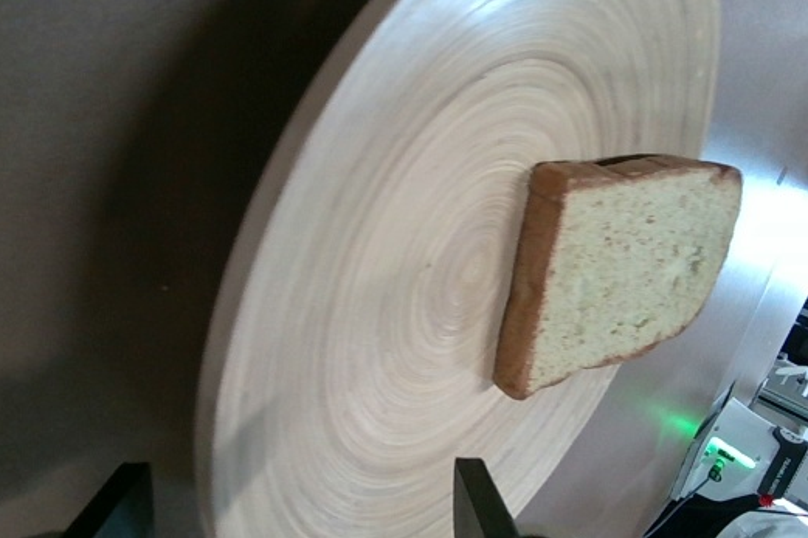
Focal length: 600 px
If the robot kept only the left half of the image, would the bread at pixel x=625, y=237 still be visible? no
Does the part of the round light-wood plate at pixel x=546, y=30 lie within pixel columns width / 2 to width? yes
